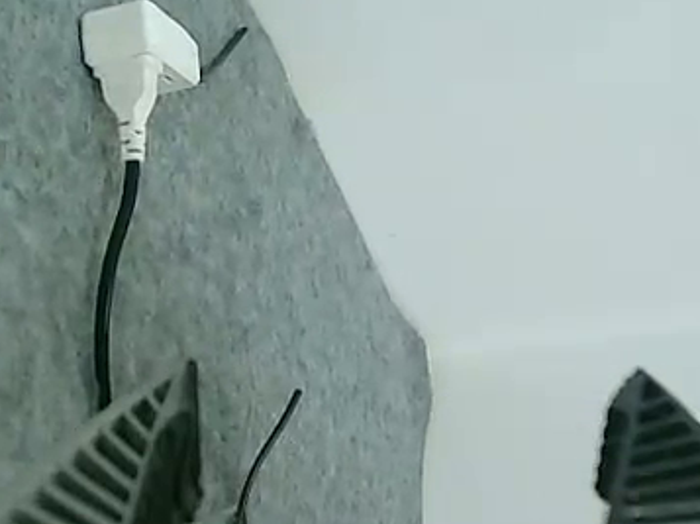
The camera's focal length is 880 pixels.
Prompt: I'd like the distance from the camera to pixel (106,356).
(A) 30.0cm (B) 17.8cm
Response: A

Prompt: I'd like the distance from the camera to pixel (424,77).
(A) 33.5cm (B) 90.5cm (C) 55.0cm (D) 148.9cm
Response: C

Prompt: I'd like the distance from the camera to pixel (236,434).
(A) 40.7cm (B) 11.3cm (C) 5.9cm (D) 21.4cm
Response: A

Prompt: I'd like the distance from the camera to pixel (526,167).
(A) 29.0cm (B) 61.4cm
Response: B

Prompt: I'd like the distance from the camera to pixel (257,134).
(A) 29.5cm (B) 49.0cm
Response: B

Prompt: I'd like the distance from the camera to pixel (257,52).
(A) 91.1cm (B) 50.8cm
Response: B

